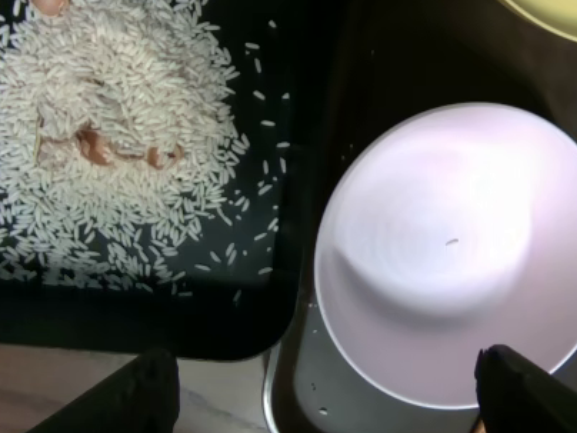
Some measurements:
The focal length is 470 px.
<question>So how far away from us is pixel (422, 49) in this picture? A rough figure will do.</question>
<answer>202 mm.</answer>
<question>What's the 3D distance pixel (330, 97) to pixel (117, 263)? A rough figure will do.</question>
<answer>120 mm.</answer>
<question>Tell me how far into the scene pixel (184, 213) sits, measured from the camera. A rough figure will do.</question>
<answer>210 mm.</answer>
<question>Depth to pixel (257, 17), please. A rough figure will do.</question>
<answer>197 mm.</answer>
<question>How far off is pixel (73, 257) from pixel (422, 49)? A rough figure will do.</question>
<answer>180 mm.</answer>
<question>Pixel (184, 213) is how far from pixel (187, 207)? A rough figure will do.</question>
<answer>3 mm.</answer>
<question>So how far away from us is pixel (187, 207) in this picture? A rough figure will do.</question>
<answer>210 mm.</answer>
